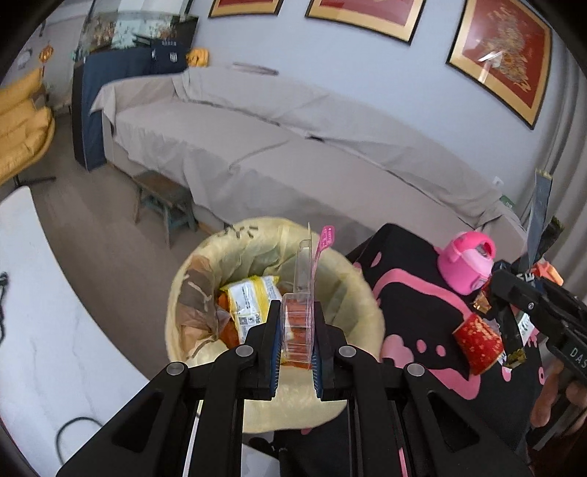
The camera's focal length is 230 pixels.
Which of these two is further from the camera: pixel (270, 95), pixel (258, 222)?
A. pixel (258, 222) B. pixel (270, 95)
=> B
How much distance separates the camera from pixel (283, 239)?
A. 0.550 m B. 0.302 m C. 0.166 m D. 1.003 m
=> B
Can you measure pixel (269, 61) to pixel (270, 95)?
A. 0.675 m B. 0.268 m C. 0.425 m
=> C
